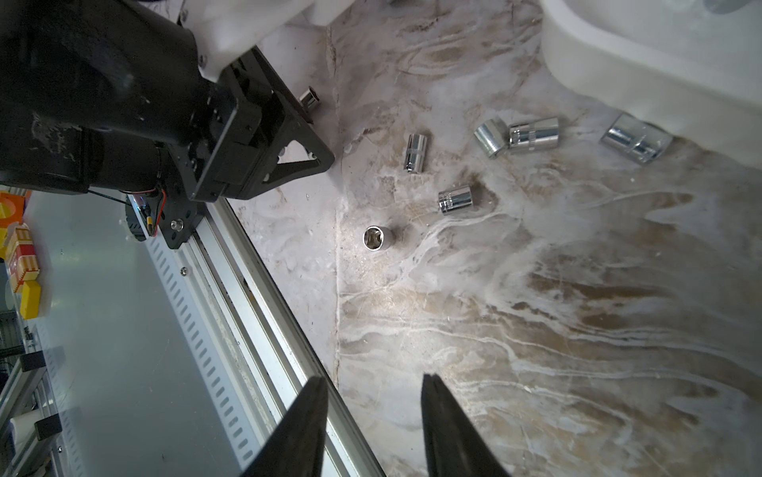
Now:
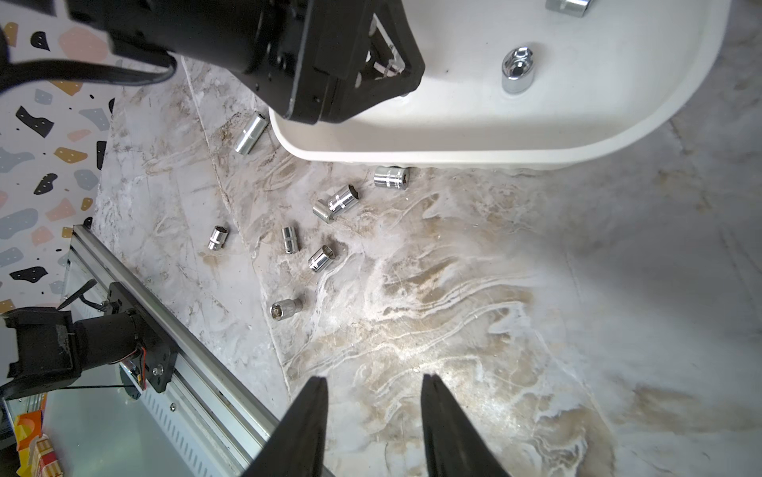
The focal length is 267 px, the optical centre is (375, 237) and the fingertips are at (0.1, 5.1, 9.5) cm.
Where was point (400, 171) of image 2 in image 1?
[663, 137]
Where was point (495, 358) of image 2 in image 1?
[657, 433]
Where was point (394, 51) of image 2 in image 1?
out of view
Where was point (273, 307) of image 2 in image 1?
[370, 230]
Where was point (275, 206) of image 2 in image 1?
[406, 97]
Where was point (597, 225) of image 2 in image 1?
out of view
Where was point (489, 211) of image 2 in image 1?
out of view
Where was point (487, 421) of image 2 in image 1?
out of view
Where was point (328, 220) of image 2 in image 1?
[492, 154]
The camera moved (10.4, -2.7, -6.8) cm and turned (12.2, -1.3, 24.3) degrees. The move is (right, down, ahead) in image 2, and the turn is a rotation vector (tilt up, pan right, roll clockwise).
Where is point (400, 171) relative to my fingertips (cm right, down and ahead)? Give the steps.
Match in image 1: (663, 137)
Lens distortion: small
With the camera's turn undone = (663, 137) rotated by (-12.2, 1.3, -24.3) degrees = (597, 95)
Disparity in x = 597 − 400 = 197 px
Pixels from centre = 597 − 375 = 222 px
Depth = (focal length × move right − pixels from centre × move ahead) ÷ disparity = (267 × 10.4 − 222 × (-6.8)) ÷ 197 = (2776.8 − (-1509.6)) ÷ 197 = 4286.4 ÷ 197 = 21.8 cm
Right of the camera ≈ 2.0 cm
Down from the camera ≈ -5.0 cm
From the fingertips = (right, down, depth) − fingertips = (2.0, -5.0, 21.8) − (0.1, 5.1, 9.5) = (1.9, -10.1, 12.3) cm
If I closed now, would that point be between the fingertips? no
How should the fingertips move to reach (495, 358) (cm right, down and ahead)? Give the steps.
Match in image 1: (657, 433)
Lens distortion: small
With the camera's turn undone = (657, 433) rotated by (-12.2, 1.3, -24.3) degrees = (793, 369)
Disparity in x = 793 − 495 = 298 px
Pixels from centre = 793 − 375 = 418 px
Depth = (focal length × move right − pixels from centre × move ahead) ÷ disparity = (267 × 10.4 − 418 × (-6.8)) ÷ 298 = (2776.8 − (-2842.4)) ÷ 298 = 5619.2 ÷ 298 = 18.9 cm
Right of the camera ≈ 8.5 cm
Down from the camera ≈ 8.0 cm
From the fingertips = (right, down, depth) − fingertips = (8.5, 8.0, 18.9) − (0.1, 5.1, 9.5) = (8.4, 2.9, 9.4) cm
If I closed now, would that point be between the fingertips? no
